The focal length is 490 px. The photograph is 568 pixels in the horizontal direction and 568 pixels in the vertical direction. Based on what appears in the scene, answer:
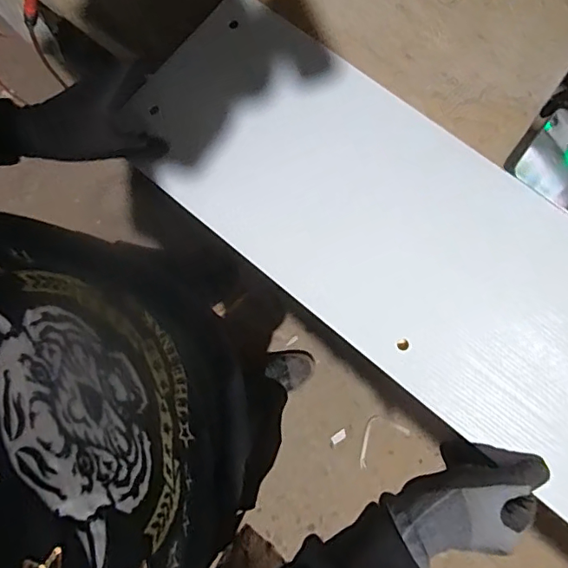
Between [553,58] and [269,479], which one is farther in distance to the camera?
[269,479]

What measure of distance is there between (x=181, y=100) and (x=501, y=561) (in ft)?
4.547

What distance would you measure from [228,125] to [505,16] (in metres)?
0.364

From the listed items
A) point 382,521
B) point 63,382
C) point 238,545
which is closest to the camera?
point 63,382

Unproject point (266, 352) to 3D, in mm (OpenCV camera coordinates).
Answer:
(-44, 181, 1483)

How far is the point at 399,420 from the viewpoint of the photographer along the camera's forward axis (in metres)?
1.415

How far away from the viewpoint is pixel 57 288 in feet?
1.035

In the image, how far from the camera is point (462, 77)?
0.536 m

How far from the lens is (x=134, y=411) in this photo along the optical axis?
1.085 feet

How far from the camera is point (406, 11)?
55.3 cm

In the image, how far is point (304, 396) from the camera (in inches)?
58.15

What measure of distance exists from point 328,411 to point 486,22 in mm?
1148

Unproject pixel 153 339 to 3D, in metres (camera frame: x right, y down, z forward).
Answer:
(-0.097, 0.037, 0.394)

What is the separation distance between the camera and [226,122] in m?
0.550

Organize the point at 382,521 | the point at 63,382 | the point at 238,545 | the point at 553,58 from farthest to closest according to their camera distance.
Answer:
the point at 238,545
the point at 553,58
the point at 382,521
the point at 63,382

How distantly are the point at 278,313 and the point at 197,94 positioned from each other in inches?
38.96

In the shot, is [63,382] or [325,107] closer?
[63,382]

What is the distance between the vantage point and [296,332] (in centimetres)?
147.5

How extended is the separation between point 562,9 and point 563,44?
49 mm

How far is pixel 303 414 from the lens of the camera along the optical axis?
4.860 ft

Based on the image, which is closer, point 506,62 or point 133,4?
point 506,62

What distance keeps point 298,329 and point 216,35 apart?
101.4 cm

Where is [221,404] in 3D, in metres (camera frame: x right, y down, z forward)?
(-0.061, 0.116, 0.540)
